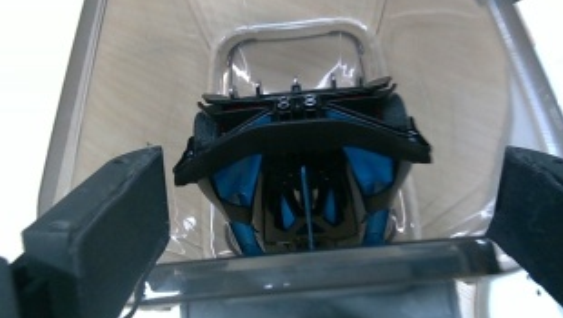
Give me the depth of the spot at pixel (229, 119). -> 0.107 m.
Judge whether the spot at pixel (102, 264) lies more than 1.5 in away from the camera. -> Yes.
